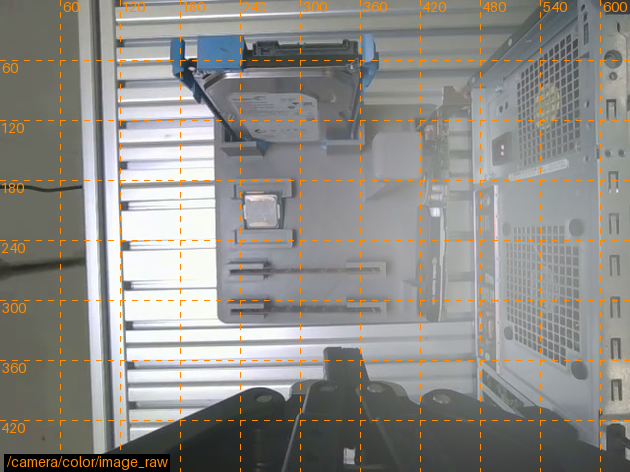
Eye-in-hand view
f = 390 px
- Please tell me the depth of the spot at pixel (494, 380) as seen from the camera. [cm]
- 33.0 cm.
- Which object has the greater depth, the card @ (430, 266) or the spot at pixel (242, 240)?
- The spot at pixel (242, 240).
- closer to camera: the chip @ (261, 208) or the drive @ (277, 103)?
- The drive.
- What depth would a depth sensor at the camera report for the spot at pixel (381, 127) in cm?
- 36.7 cm.
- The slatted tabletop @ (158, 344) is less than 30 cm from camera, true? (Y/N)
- N.
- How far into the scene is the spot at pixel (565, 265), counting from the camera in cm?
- 23.2 cm.
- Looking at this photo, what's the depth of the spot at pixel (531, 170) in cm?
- 26.4 cm.
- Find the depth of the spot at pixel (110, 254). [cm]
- 37.9 cm.
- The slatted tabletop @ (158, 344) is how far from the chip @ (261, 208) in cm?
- 16.9 cm.
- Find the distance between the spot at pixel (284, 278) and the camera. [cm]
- 36.9 cm.
